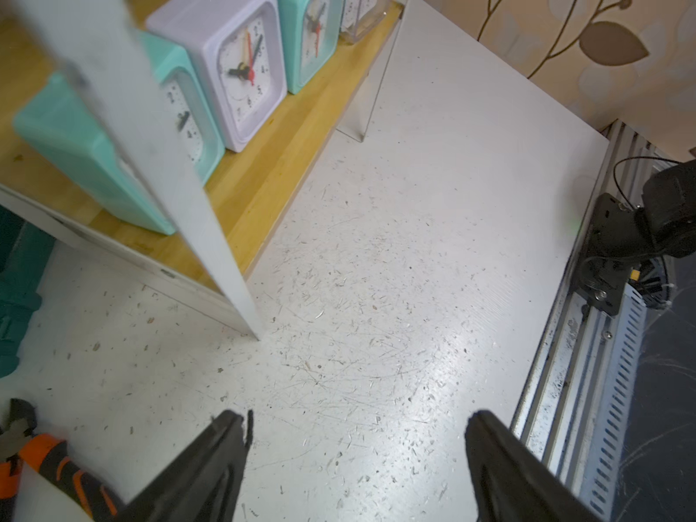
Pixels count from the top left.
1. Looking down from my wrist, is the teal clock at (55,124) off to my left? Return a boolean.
True
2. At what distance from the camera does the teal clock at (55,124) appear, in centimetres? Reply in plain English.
Depth: 10.0 centimetres.
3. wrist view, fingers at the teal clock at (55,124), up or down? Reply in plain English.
It's up.
